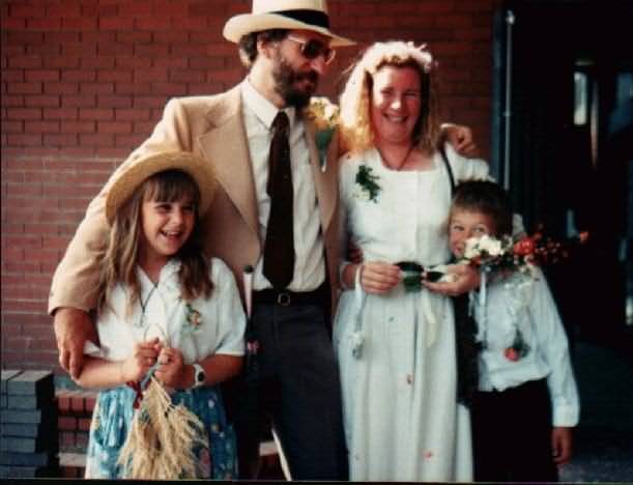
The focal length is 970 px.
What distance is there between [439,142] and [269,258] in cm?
76

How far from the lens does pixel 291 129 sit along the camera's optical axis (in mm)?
3393

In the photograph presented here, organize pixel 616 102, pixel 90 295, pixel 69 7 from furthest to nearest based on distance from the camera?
pixel 616 102 → pixel 69 7 → pixel 90 295

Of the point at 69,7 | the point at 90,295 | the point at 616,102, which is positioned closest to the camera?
the point at 90,295

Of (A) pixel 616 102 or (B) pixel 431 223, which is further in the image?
(A) pixel 616 102

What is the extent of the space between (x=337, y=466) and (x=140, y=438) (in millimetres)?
784

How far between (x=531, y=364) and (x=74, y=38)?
10.3 ft

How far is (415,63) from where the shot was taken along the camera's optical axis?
335cm

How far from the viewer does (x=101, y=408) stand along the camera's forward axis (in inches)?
121

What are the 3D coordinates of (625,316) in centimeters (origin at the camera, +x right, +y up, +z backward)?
(289, -69, -902)

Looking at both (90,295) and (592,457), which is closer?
(90,295)

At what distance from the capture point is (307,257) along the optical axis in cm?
332

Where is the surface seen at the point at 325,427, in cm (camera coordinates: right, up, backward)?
(3, -64, -333)

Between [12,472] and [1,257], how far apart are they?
5.62 ft

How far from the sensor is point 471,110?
203 inches

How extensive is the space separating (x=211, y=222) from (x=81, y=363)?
26.3 inches

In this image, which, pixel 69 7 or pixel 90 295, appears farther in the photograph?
pixel 69 7

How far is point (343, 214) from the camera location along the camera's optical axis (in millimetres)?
3459

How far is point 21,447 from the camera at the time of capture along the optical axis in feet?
13.4

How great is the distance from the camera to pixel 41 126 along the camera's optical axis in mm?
5328

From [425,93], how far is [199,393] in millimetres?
1306

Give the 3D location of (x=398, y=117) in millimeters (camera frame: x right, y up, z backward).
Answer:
(281, 428, -3311)

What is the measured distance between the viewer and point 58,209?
538cm
